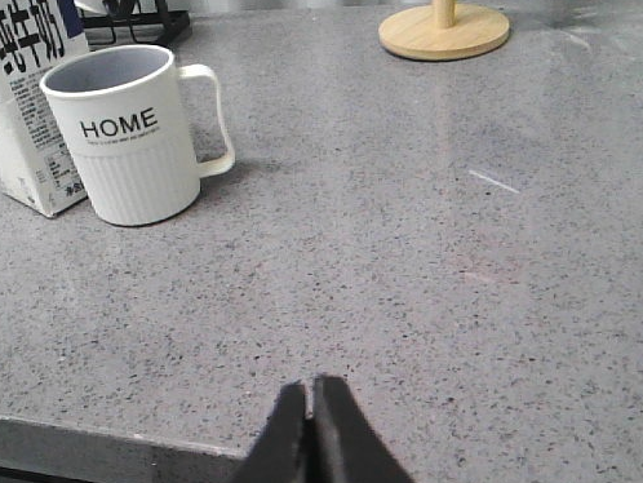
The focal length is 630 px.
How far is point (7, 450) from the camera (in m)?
0.322
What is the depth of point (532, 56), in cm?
58.3
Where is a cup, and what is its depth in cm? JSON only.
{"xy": [115, 103], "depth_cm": 37.4}
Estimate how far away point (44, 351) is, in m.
0.339
